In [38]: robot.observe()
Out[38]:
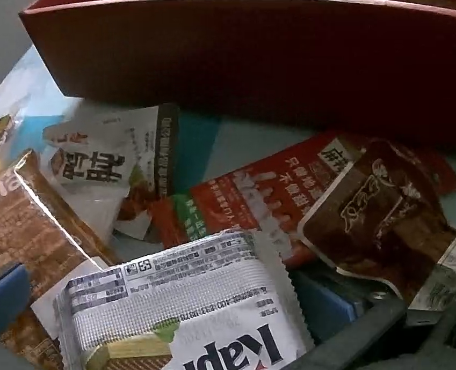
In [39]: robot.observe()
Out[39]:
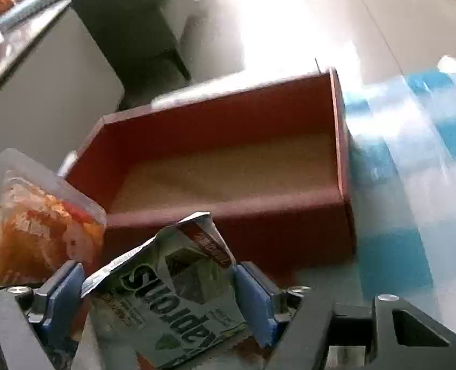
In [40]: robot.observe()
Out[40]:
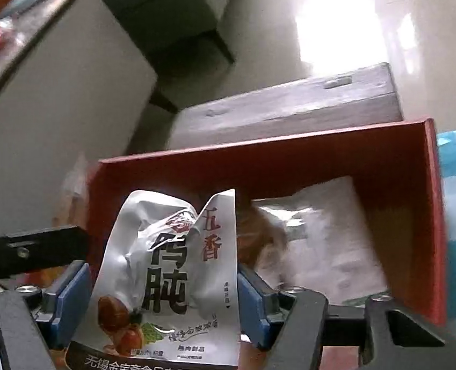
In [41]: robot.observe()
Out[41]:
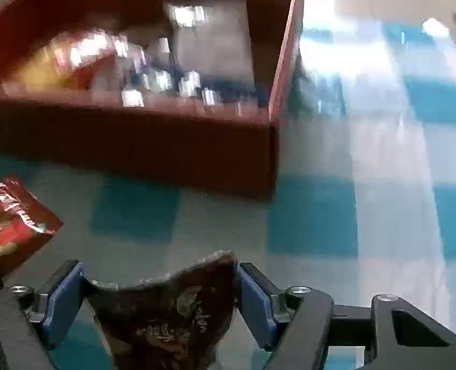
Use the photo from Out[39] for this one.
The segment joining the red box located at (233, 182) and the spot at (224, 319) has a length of 28.0 cm.
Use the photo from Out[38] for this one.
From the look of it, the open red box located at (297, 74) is 17.3 cm from the camera.
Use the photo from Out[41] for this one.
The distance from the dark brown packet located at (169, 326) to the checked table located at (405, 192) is 18.4 cm.
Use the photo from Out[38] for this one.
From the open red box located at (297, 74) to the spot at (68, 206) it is 12.0 cm.
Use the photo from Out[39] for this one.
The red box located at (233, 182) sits 40.9 cm from the camera.
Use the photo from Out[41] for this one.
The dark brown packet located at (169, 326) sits 12.4 cm from the camera.
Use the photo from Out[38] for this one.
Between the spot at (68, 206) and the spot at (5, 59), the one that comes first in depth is the spot at (68, 206).
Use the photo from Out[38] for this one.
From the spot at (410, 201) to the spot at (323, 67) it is 6.7 cm.
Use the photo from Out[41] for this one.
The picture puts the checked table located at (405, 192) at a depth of 24.2 cm.
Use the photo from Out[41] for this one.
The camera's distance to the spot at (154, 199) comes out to 25.1 cm.
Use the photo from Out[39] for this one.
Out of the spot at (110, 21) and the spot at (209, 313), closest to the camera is the spot at (209, 313).
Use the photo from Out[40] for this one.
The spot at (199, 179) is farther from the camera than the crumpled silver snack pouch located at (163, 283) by 19.2 cm.
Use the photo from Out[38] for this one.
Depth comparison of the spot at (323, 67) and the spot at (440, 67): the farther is the spot at (323, 67).
